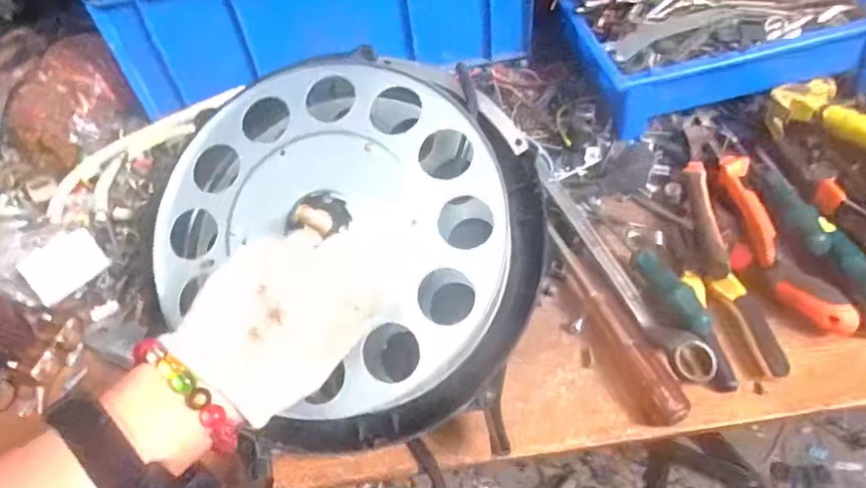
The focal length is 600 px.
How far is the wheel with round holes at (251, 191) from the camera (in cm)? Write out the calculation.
Opposite edges: (359, 47), (359, 450)
True size across the view ≈ 30.2 cm
Size in pixels = 450 − 47 = 403 px
Distance from the camera = focal length × true size / size in pixels = 600 × 30.2 / 403 = 45.0 cm
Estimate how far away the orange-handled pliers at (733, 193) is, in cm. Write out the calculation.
Opposite edges: (683, 129), (778, 253)
True size across the view ≈ 14.1 cm
Size in pixels = √((778 − 683)² + (253 − 129)²) = 156 px
Distance from the camera = focal length × true size / size in pixels = 600 × 14.1 / 156 = 54.2 cm
